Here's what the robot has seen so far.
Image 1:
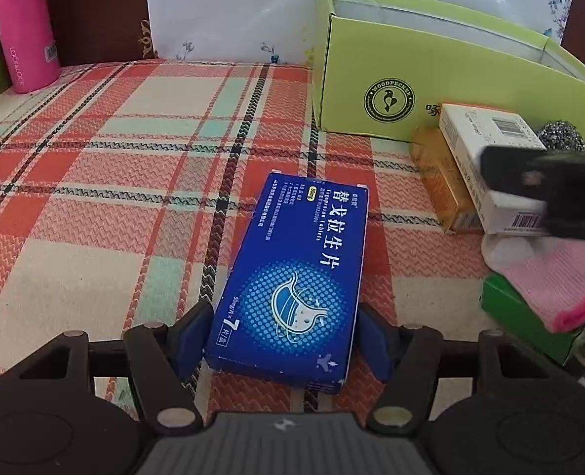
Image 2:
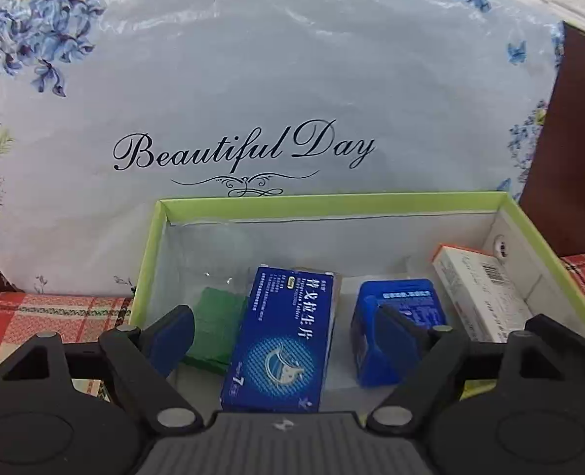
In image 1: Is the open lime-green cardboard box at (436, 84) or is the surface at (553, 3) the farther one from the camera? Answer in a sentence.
The surface at (553, 3) sits farther back.
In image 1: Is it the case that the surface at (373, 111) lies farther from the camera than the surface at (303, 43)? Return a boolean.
False
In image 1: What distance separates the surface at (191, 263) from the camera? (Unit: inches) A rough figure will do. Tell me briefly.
7 in, roughly.
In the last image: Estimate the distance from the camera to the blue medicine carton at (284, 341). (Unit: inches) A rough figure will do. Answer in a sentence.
That's 9 in.
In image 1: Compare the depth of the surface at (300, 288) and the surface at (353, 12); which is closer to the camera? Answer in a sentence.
The closer one is the surface at (300, 288).
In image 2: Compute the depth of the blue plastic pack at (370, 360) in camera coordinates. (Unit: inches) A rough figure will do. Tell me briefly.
8 in, roughly.
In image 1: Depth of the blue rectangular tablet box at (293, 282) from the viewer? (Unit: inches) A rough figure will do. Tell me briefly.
About 6 in from the camera.
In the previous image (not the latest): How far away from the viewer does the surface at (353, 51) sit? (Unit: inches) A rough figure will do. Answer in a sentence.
The camera is 8 in from the surface at (353, 51).
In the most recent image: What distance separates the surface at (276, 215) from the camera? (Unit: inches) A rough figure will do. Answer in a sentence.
The depth is 10 in.
